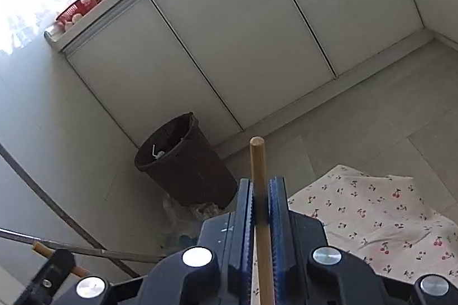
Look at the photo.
**will need to grip the dark bin, how wide is it**
About 21.7 cm across.

**the depth at the dark bin?**
Roughly 105.3 cm from the viewpoint.

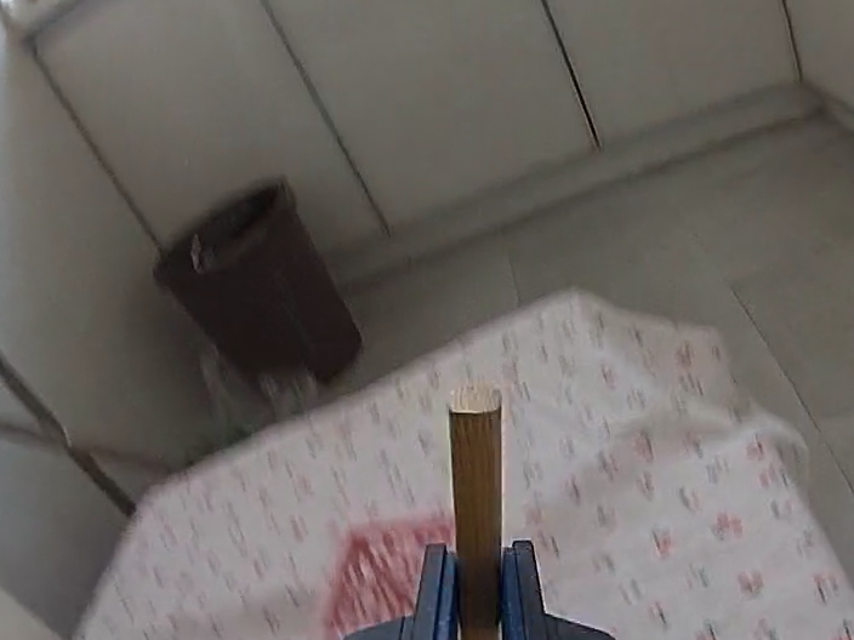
**the depth at the dark bin?**
Roughly 104.3 cm from the viewpoint.

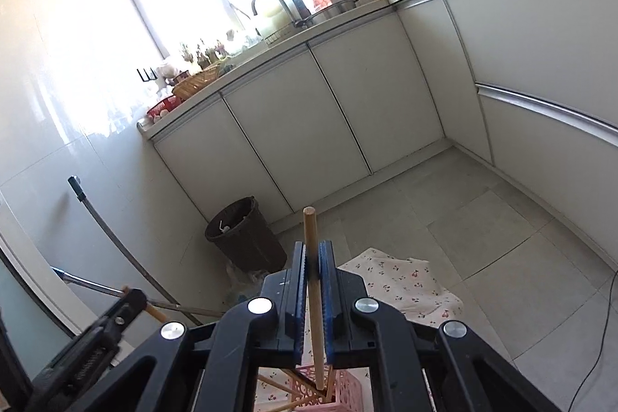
**the depth at the dark bin?**
Roughly 105.8 cm from the viewpoint.

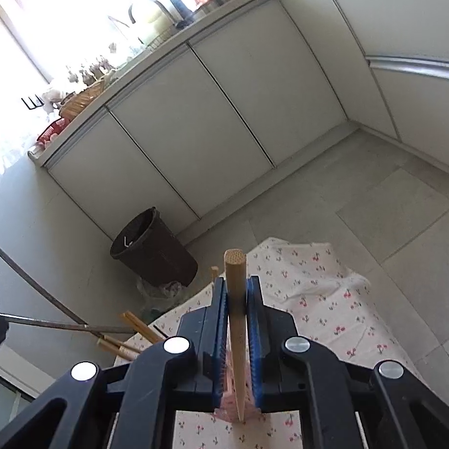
**the depth at the dark bin?**
Roughly 106.1 cm from the viewpoint.

